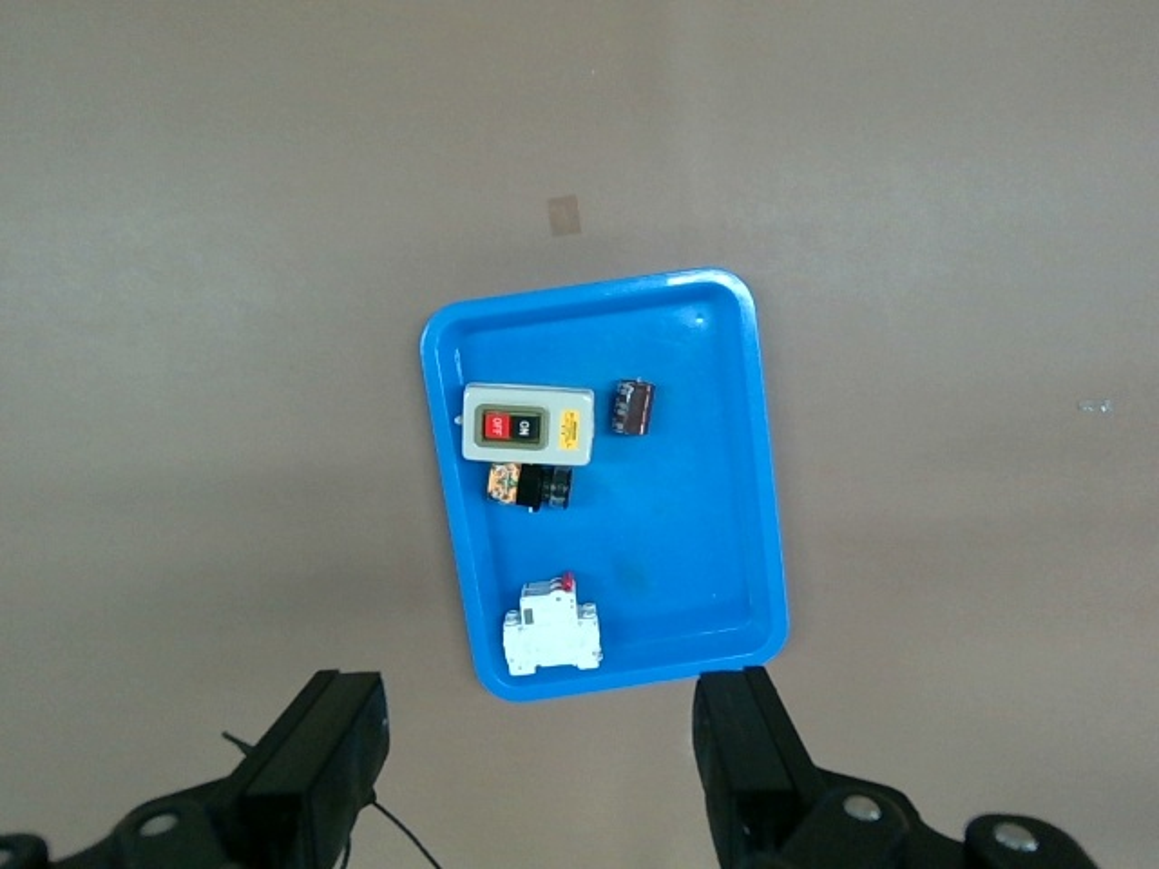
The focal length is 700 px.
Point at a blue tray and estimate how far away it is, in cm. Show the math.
Pixel: (665, 534)
Endpoints: (580, 286), (640, 683)
Span in the image = √((640 − 580)² + (683 − 286)²) = 402 px
Real span ≈ 32.7 cm
Distance from the camera = focal length × real span ÷ span in the image = 700 × 32.7 ÷ 402 = 56.9 cm
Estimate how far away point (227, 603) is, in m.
0.59
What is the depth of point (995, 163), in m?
0.56
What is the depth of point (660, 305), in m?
0.56
